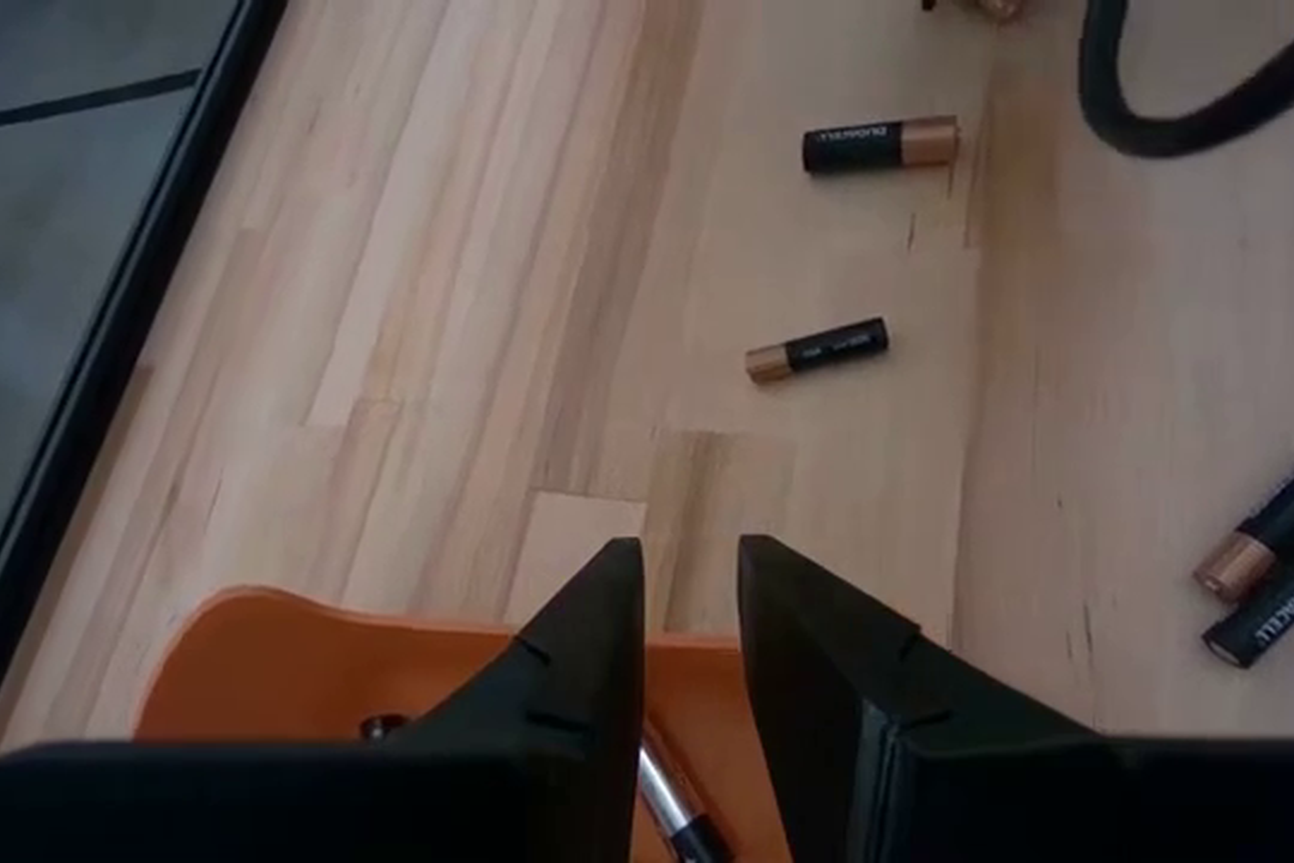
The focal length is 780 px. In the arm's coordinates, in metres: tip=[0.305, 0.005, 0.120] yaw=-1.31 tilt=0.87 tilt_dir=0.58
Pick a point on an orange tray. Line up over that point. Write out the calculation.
Orange tray: pixel (317, 696)
Spot straight below the gripper: (805, 692)
Gap right in the picture ≈ -0.141 m
Gap up in the picture ≈ 0.002 m
Picture right, in the arm's axes = (cos(yaw), sin(yaw)) = (cos(-1.31), sin(-1.31)) = (0.258, -0.966)
Picture up, in the arm's axes = (-sin(yaw), cos(yaw)) = (0.966, 0.258)
Move = gap right × picture right + gap up × picture up = -0.141 × (0.258, -0.966) + 0.002 × (0.966, 0.258) = (-0.034, 0.137) m
Goal = tip + move = (0.305, 0.005) + (-0.034, 0.137) = (0.271, 0.142) m
Distance to move = √((-0.034)² + 0.137²) = 0.141 m
Lined up to begin with (within 0.02 m)? 0.141 ≥ 0.02, so no
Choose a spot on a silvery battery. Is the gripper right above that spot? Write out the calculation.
Silvery battery: pixel (667, 794)
Spot straight below the gripper: (805, 692)
Gap right in the picture ≈ -0.037 m
Gap up in the picture ≈ -0.025 m
Picture right, in the arm's axes = (cos(yaw), sin(yaw)) = (cos(-1.31), sin(-1.31)) = (0.258, -0.966)
Picture up, in the arm's axes = (-sin(yaw), cos(yaw)) = (0.966, 0.258)
Move = gap right × picture right + gap up × picture up = -0.037 × (0.258, -0.966) + (-0.025) × (0.966, 0.258) = (-0.034, 0.029) m
Goal = tip + move = (0.305, 0.005) + (-0.034, 0.029) = (0.271, 0.034) m
Distance to move = √((-0.034)² + 0.029²) = 0.045 m
Lined up (within 0.02 m)? 0.045 ≥ 0.02, so no
